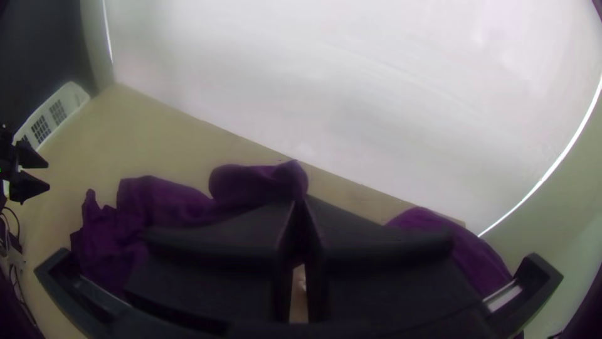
[INFO] the point at 454,198 vs the point at 385,53 depth delta: 14 cm
[INFO] camera proximity the point at 369,42 vs the point at 219,92: the point at 369,42
[INFO] d(the point at 454,198, the point at 385,53): 48 cm
[INFO] farther from viewpoint the point at 365,118 vs the point at 286,117: the point at 286,117
[INFO] camera depth of the point at 167,19: 48 cm
[INFO] Distance (the point at 365,118, the point at 219,92): 41 cm
[INFO] the point at 167,19 / the point at 369,42 distance: 59 cm
